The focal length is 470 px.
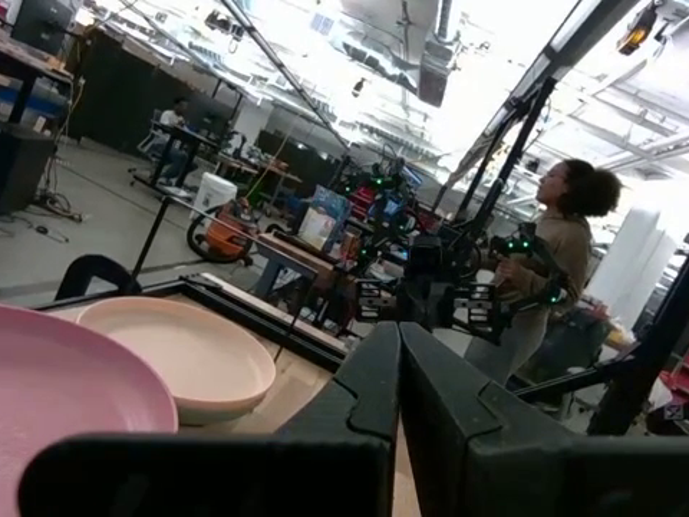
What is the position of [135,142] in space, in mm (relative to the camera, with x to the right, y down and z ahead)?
(-2464, -1365, 5575)

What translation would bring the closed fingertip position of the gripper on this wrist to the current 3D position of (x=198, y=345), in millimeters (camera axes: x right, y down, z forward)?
(-174, 76, 407)

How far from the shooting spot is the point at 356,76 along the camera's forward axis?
214.10 inches

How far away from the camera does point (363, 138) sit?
5462mm

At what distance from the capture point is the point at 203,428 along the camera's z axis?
0.420 metres

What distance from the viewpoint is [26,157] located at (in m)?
3.362

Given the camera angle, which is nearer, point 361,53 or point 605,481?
point 605,481

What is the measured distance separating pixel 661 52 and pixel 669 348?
3.632 metres

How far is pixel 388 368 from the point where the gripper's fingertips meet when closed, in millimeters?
31

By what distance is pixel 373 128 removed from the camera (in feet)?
17.847

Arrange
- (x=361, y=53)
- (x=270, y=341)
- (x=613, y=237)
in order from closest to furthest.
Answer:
(x=270, y=341) → (x=613, y=237) → (x=361, y=53)

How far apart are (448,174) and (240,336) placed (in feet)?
16.396

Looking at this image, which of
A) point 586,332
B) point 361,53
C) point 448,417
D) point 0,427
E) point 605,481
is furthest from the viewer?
point 361,53

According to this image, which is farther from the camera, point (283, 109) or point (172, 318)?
point (283, 109)

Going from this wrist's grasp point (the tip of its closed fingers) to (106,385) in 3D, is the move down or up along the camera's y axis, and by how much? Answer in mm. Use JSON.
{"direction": "down", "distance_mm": 73}

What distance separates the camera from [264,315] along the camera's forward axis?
85.9 centimetres

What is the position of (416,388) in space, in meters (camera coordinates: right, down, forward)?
(0.013, 0.023, 0.082)

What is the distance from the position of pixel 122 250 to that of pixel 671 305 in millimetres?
3897

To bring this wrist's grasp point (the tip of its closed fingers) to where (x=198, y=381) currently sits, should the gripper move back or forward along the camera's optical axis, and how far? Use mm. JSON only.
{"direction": "forward", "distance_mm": 345}

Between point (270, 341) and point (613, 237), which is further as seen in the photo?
point (613, 237)

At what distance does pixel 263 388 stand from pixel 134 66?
6.140 meters

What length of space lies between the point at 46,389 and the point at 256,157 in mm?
5443

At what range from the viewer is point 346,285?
6.312 feet

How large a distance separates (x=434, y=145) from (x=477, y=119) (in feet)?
1.810

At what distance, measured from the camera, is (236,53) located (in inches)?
218.13

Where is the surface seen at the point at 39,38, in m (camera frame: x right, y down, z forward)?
(-2.596, -1.877, 4.033)

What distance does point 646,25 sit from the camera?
10.605 feet
